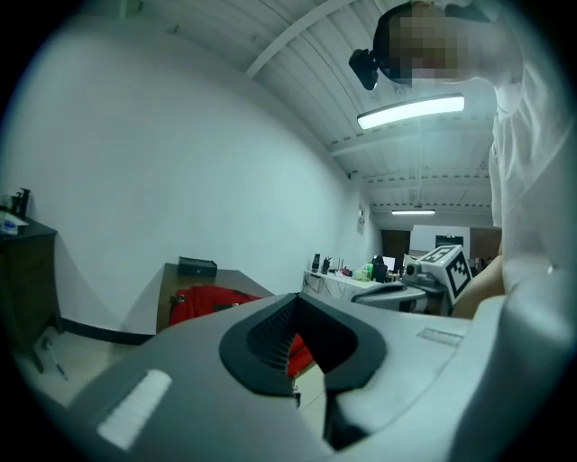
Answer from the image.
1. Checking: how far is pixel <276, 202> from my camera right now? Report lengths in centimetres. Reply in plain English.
Seen from the camera, pixel <276, 202> lies at a depth of 138.3 centimetres.
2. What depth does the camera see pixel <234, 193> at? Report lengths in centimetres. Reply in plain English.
The range from the camera to pixel <234, 193> is 106.4 centimetres.
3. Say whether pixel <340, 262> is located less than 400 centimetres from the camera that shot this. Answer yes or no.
Yes.
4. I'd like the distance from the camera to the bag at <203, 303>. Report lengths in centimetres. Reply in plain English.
In camera coordinates, the bag at <203, 303> has a depth of 29.6 centimetres.
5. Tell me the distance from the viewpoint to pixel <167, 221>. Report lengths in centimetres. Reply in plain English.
Pixel <167, 221> lies at roughly 72.6 centimetres from the camera.
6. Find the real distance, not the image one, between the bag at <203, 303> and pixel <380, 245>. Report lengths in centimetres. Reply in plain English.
The segment joining the bag at <203, 303> and pixel <380, 245> has a length of 625.0 centimetres.
